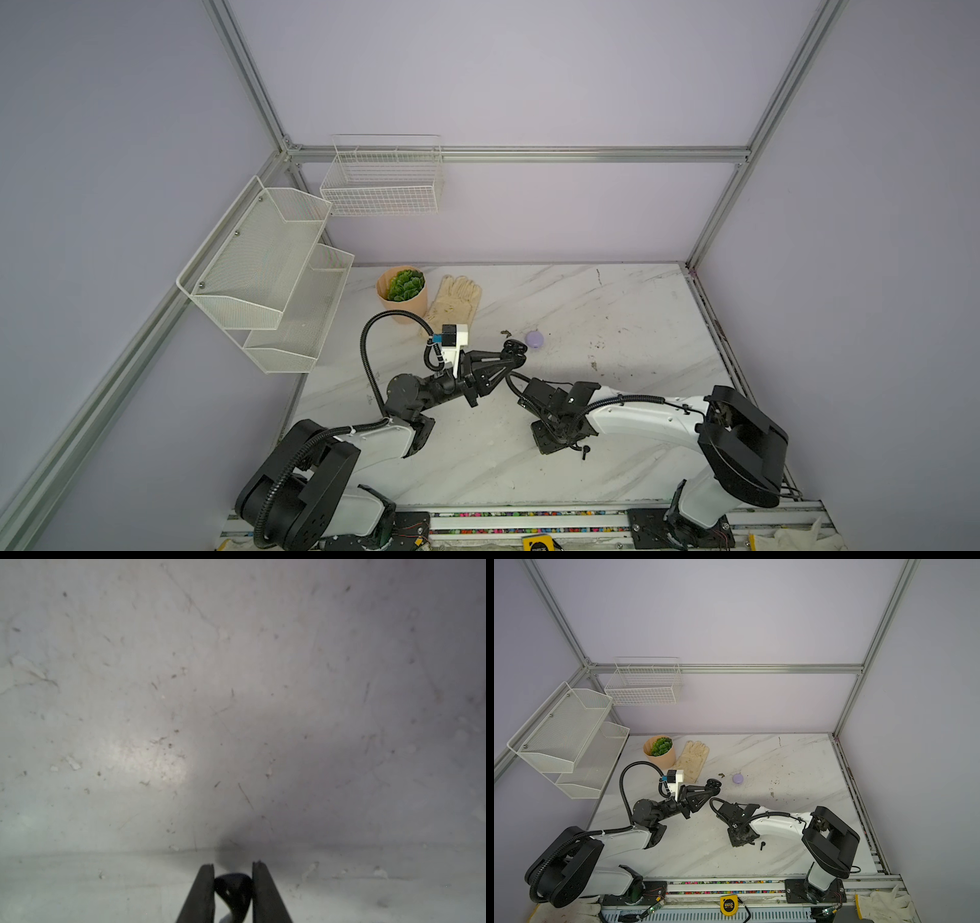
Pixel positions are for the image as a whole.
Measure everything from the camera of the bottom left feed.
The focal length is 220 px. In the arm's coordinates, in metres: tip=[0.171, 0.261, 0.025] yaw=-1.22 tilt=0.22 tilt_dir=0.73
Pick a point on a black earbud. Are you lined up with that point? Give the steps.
Black earbud: pixel (233, 895)
Spot straight below the gripper: (228, 874)
Offset right in the picture ≈ 0.003 m
Offset up in the picture ≈ -0.006 m
Picture right, in the arm's axes = (cos(yaw), sin(yaw)) = (cos(-1.22), sin(-1.22)) = (0.344, -0.939)
Picture up, in the arm's axes = (-sin(yaw), cos(yaw)) = (0.939, 0.344)
Move = offset right × picture right + offset up × picture up = 0.003 × (0.344, -0.939) + (-0.006) × (0.939, 0.344) = (-0.005, -0.005) m
New position = tip + move = (0.171, 0.261) + (-0.005, -0.005) = (0.166, 0.256) m
Distance to move = √((-0.005)² + (-0.005)²) = 0.007 m
Lined up (within 0.02 m)? 0.007 < 0.02, so yes
